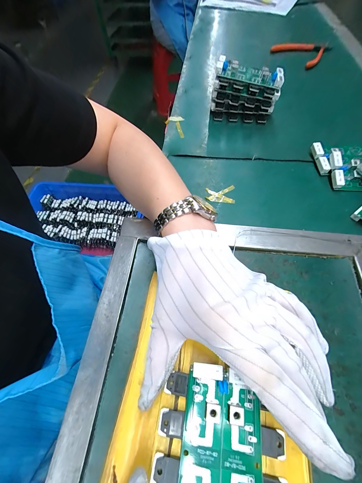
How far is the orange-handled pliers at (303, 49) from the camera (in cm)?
52.6
